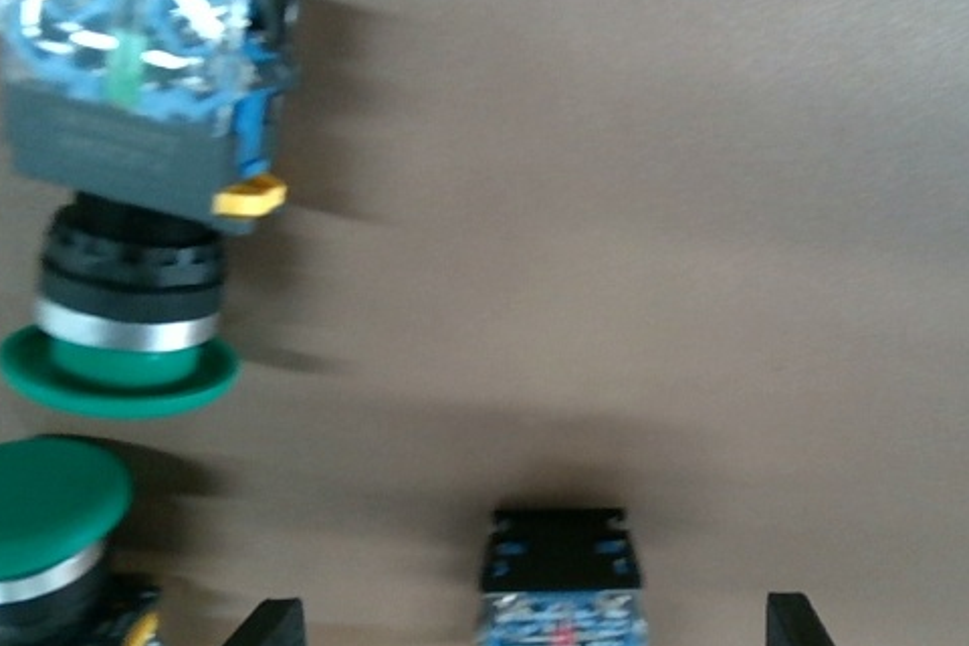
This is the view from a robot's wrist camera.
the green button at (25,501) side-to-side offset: left by 0.10 m
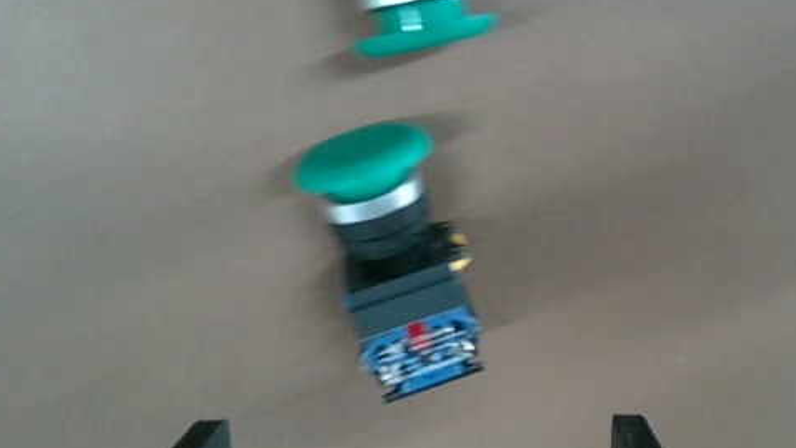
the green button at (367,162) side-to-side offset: left by 0.02 m
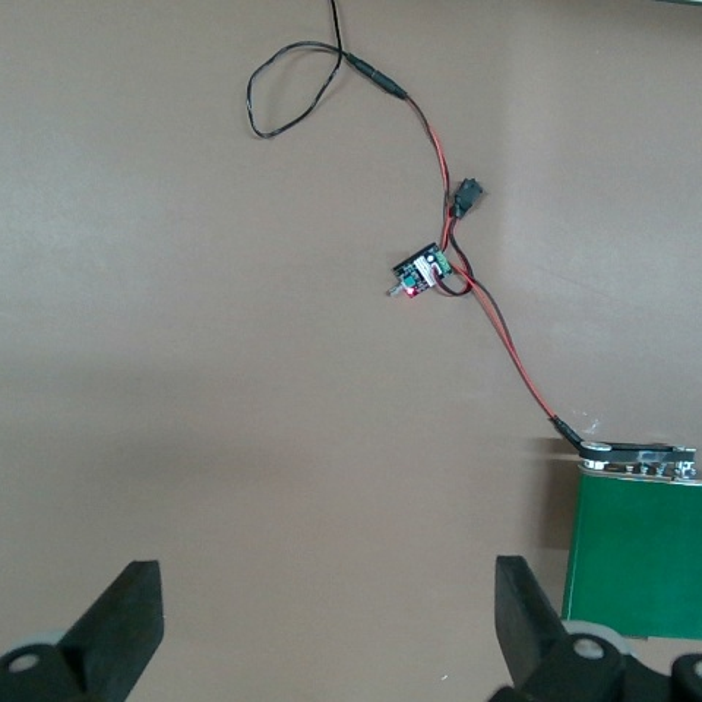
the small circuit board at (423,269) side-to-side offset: right by 0.06 m
